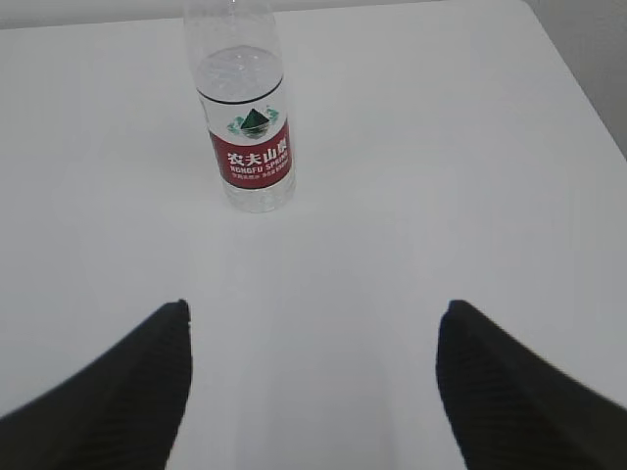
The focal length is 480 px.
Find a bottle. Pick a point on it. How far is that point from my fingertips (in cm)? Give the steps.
Where the fingertips would meet: at (311, 317), depth ≈ 12.1 cm
Bottle: at (233, 49), depth ≈ 30.6 cm
Ahead = object depth − fingertip depth = 30.6 − 12.1 = 18.5 cm
Right of the fingertips ≈ -5.1 cm
Down from the fingertips ≈ -13.2 cm
Straight-line distance = √(ahead² + right² + down²) = √(18.5² + (-5.1)² + (-13.2)²) = 23.3 cm
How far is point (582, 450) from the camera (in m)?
0.06
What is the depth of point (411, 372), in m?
0.33
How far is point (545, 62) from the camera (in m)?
0.53
